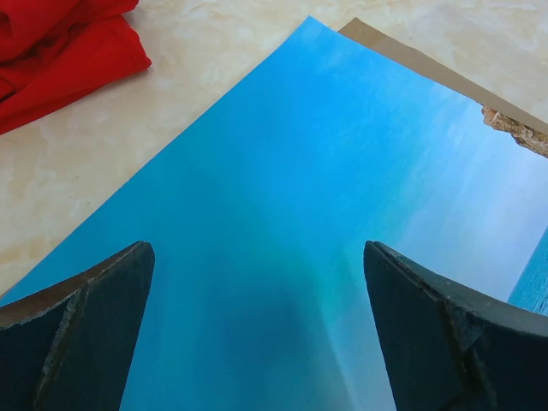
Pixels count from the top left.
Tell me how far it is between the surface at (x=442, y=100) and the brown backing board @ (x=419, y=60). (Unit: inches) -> 1.6 inches
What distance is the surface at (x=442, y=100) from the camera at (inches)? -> 9.4 inches
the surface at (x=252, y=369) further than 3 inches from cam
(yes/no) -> Yes
